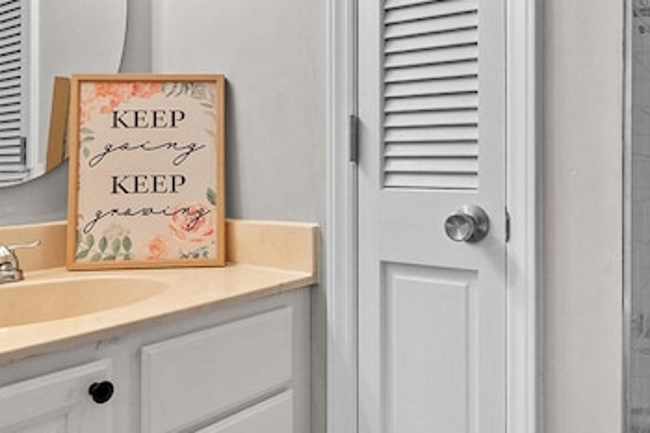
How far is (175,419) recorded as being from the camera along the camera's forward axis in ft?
4.05

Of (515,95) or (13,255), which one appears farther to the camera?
(13,255)

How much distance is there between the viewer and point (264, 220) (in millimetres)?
1605

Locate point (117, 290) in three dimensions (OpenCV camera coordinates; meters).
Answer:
(-0.43, 0.15, 1.52)

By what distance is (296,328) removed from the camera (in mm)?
1486

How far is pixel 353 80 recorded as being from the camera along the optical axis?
1426mm

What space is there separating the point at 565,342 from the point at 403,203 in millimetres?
395

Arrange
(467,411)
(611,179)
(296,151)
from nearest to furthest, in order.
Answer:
(611,179) < (467,411) < (296,151)

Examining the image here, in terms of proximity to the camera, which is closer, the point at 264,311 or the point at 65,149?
the point at 264,311

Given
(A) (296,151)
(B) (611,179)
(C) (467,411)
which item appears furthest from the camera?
(A) (296,151)

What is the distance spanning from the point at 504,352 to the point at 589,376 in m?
0.15

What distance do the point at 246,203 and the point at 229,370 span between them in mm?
443

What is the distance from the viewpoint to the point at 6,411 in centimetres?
99

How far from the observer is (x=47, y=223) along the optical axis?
165cm

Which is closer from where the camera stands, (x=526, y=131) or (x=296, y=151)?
(x=526, y=131)

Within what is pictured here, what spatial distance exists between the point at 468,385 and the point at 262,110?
750 mm

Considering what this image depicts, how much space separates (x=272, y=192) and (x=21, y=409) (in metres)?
0.72

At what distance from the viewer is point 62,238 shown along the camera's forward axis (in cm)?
167

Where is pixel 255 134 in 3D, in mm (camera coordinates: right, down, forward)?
(-159, -191, 1613)

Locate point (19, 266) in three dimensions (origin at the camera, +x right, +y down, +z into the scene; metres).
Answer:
(-0.64, 0.10, 1.54)

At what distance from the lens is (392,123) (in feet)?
4.50

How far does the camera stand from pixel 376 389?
144 centimetres
